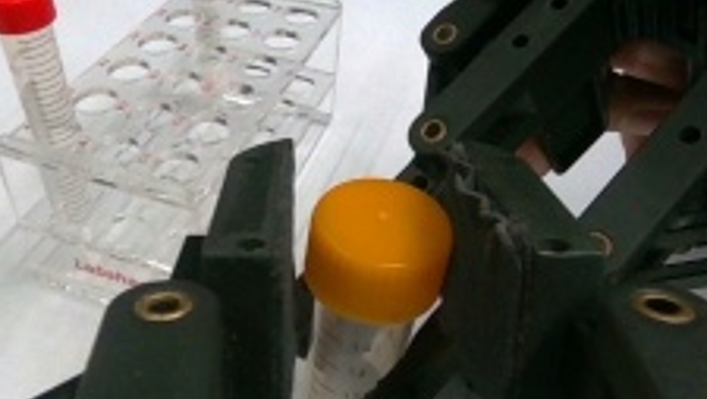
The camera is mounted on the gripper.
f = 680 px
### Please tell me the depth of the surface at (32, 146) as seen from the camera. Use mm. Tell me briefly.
Roughly 231 mm.

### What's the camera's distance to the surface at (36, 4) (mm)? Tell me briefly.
Approximately 198 mm.

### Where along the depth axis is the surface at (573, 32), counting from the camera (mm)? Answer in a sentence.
It's roughly 132 mm from the lens.

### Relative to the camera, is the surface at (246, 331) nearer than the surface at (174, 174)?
Yes

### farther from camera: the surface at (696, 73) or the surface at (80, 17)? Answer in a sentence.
The surface at (80, 17) lies farther out.

